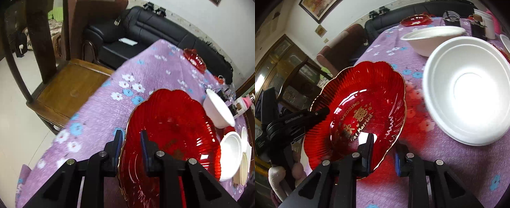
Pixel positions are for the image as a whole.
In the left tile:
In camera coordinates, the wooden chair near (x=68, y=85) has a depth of 0.49 metres.
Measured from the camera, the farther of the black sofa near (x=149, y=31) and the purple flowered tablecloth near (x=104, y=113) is the black sofa.
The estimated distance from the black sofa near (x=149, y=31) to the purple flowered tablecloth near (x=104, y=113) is 1.36 metres.
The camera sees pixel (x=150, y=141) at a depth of 0.09 metres.
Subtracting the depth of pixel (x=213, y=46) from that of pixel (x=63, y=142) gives -0.87 metres.
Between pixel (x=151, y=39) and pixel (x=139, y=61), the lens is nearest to pixel (x=139, y=61).
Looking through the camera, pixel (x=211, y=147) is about 0.15 metres away.
